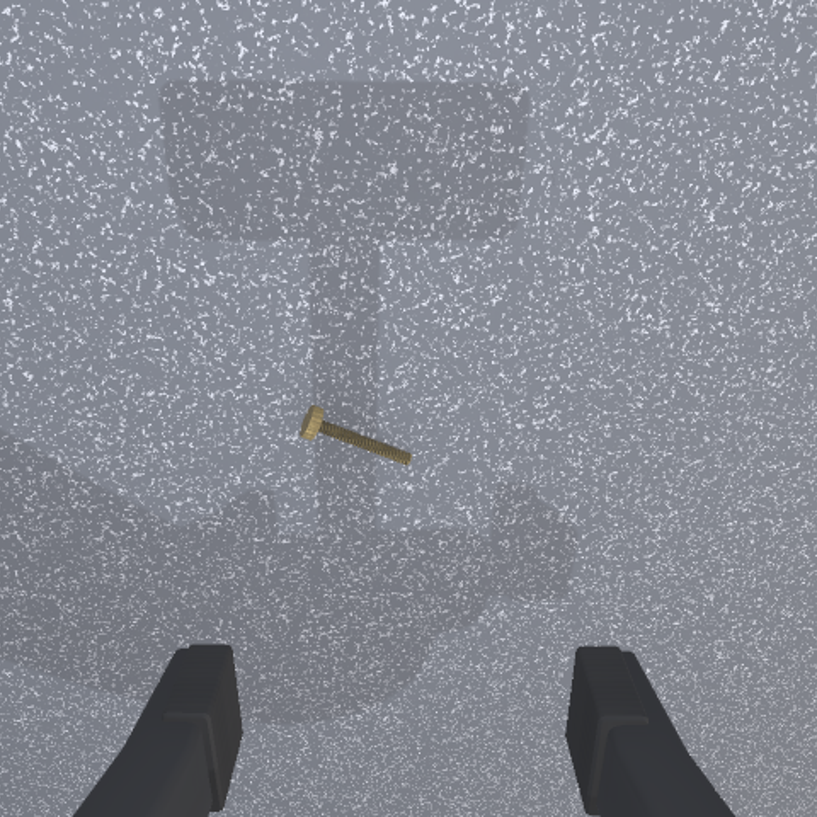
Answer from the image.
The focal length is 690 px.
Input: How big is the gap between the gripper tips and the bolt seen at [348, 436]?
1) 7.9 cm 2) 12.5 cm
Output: 1
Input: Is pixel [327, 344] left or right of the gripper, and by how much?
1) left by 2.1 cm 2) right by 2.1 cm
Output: 1
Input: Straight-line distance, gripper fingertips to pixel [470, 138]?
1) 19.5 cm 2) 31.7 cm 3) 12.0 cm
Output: 3
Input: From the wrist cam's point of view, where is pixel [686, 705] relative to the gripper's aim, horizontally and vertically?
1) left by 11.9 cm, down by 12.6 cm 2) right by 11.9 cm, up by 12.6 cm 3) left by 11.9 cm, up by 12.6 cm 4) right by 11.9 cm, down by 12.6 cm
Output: 4
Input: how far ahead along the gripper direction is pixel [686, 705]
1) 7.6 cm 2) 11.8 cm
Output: 2
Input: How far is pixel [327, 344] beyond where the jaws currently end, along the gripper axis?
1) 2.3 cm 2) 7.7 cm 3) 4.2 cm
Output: 2
